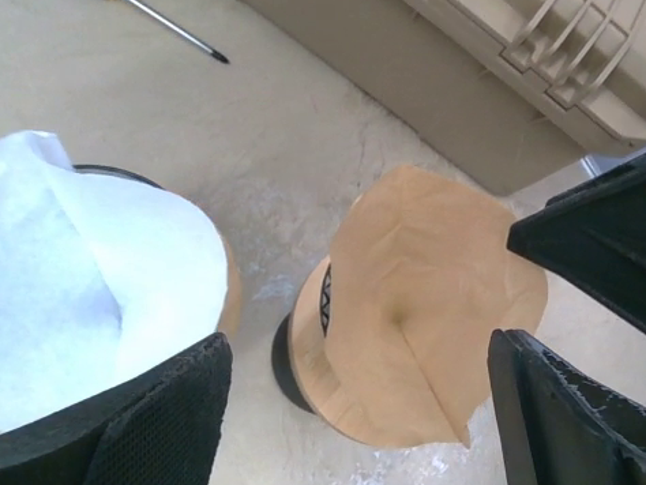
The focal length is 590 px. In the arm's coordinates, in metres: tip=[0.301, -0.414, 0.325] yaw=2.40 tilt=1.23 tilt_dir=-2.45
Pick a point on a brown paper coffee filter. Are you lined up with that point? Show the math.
Brown paper coffee filter: at (429, 279)
Going straight down, the gripper lands at: (226, 418)
Error right in the picture ≈ 0.072 m
Error up in the picture ≈ 0.058 m
Picture right, in the arm's axes = (cos(yaw), sin(yaw)) = (cos(2.40), sin(2.40)) = (-0.737, 0.675)
Picture up, in the arm's axes = (-sin(yaw), cos(yaw)) = (-0.675, -0.737)
Move = error right · picture right + error up · picture up = 0.072 · (-0.737, 0.675) + 0.058 · (-0.675, -0.737) = (-0.092, 0.006) m
Target = tip + move = (0.301, -0.414) + (-0.092, 0.006) = (0.209, -0.408) m
Length of the move = √((-0.092)² + 0.006²) = 0.092 m
Lined up (within 0.02 m)? 0.092 ≥ 0.02, so no
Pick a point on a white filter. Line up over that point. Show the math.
White filter: at (53, 285)
Going straight down, the gripper lands at: (226, 418)
Error right in the picture ≈ -0.095 m
Error up in the picture ≈ 0.040 m
Picture right, in the arm's axes = (cos(yaw), sin(yaw)) = (cos(2.40), sin(2.40)) = (-0.737, 0.675)
Picture up, in the arm's axes = (-sin(yaw), cos(yaw)) = (-0.675, -0.737)
Move = error right · picture right + error up · picture up = -0.095 · (-0.737, 0.675) + 0.040 · (-0.675, -0.737) = (0.043, -0.094) m
Target = tip + move = (0.301, -0.414) + (0.043, -0.094) = (0.344, -0.508) m
Length of the move = √(0.043² + (-0.094)²) = 0.103 m
Lined up already (within 0.02 m)? 0.103 ≥ 0.02, so no
